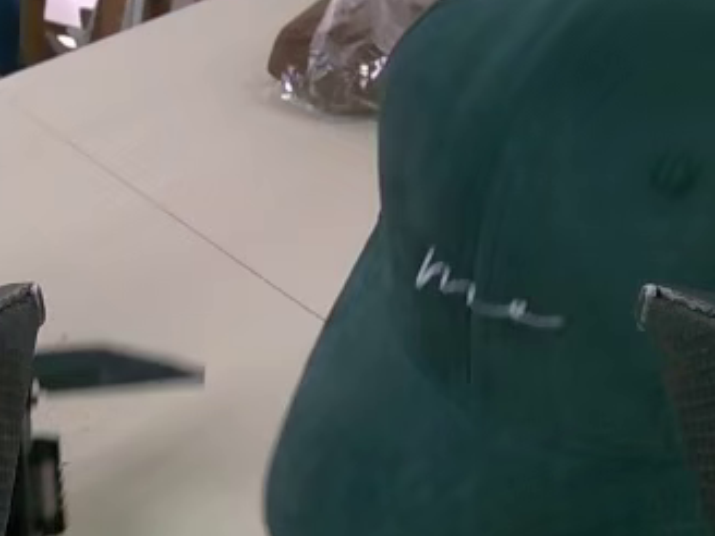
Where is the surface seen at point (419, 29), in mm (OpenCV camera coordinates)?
(16, -63, 231)

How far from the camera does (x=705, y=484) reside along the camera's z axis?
10.2cm

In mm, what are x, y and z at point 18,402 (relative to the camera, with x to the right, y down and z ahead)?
(-37, 15, 90)

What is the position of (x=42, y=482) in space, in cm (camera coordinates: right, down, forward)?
(-11.9, 8.2, 31.5)

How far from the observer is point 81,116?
76.3 cm

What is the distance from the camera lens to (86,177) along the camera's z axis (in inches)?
26.89

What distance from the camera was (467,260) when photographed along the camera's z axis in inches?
8.41

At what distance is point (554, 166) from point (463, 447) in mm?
75

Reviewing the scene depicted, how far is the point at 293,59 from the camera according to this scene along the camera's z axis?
28.52 inches

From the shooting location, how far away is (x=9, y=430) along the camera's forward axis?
0.086 meters

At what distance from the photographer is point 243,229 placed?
616 mm

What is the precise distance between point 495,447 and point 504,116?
8.1cm

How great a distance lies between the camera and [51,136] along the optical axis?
0.738m

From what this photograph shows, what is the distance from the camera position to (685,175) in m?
0.196
